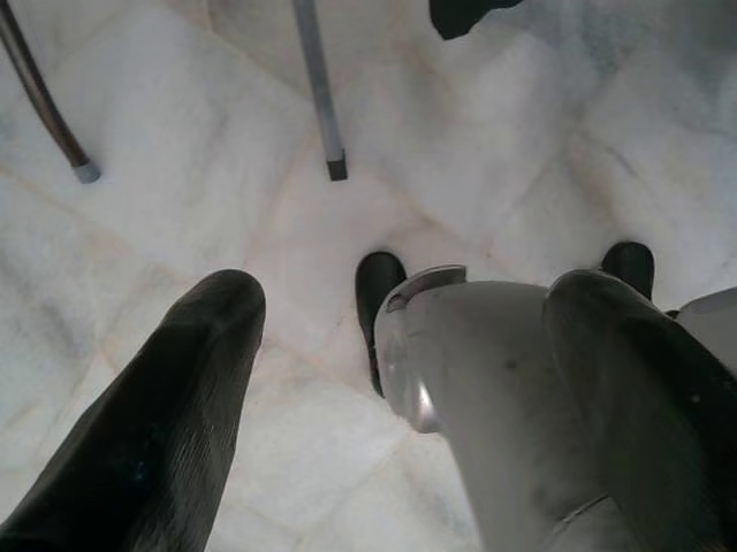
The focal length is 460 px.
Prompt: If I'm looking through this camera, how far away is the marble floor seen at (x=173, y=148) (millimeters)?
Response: About 574 millimeters.

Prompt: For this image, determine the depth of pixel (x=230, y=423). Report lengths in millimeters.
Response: About 79 millimeters.

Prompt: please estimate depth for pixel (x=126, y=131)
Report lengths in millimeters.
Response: About 571 millimeters.

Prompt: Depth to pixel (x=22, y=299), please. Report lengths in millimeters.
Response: About 596 millimeters.

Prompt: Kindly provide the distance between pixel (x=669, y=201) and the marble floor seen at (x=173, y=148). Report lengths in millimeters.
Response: About 643 millimeters.

